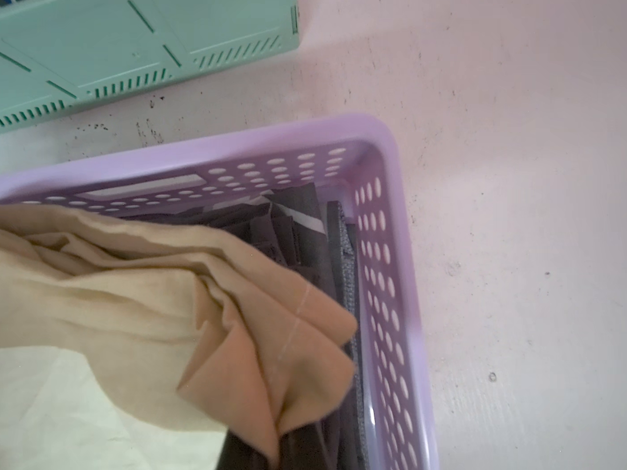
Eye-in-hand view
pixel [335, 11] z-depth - 21.6 centimetres
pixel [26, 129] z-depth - 21.4 centimetres
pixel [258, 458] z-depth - 6.4 centimetres
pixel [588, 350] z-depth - 22.2 centimetres
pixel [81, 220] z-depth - 10.6 centimetres
